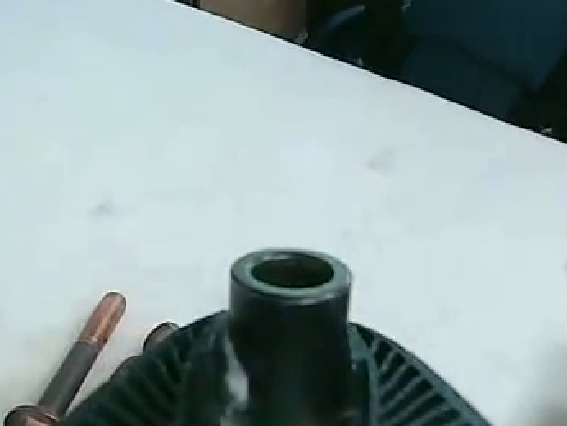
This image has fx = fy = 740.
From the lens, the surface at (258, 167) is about 391mm away.
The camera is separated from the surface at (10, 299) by 289mm.
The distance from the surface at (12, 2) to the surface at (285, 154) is 228mm.
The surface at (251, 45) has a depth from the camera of 510mm.
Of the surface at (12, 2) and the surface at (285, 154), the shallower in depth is the surface at (285, 154).
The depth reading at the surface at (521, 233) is 384mm.
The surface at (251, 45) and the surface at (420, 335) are 271mm apart.
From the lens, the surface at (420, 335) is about 312mm away.
